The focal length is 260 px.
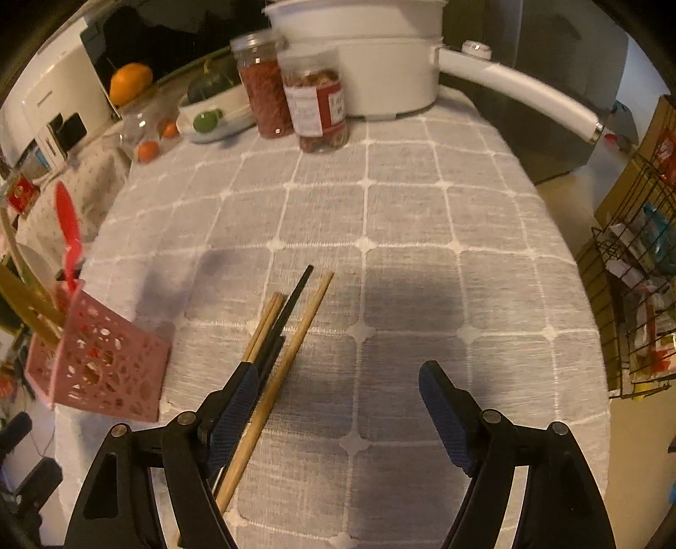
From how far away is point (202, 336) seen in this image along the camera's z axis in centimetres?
17.7

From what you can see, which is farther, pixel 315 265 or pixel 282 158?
pixel 282 158

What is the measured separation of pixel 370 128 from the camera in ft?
0.861

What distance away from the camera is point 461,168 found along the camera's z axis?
0.220 meters

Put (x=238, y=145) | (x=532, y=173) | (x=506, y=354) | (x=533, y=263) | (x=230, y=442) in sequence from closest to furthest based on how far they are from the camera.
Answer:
1. (x=230, y=442)
2. (x=506, y=354)
3. (x=533, y=263)
4. (x=238, y=145)
5. (x=532, y=173)

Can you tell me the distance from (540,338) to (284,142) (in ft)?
1.077

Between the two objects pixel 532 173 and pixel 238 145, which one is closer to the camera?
pixel 238 145

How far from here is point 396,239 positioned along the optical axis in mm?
193

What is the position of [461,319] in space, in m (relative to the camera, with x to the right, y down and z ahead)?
(0.081, 0.015, 0.160)

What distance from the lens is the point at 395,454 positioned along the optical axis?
0.130m

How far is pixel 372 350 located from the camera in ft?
0.524

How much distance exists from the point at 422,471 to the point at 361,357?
0.082 meters

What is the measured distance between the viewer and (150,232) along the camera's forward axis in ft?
0.769

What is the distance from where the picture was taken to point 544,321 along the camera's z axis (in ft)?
0.488

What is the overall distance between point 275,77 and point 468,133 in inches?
9.34

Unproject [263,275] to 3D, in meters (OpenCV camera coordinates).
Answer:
(-0.059, -0.017, 0.193)

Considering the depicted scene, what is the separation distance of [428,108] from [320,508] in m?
0.441

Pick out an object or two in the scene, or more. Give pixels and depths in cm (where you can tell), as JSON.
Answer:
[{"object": "white pot", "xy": [368, 55]}, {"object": "loose chopsticks", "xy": [299, 337], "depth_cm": 16.8}]
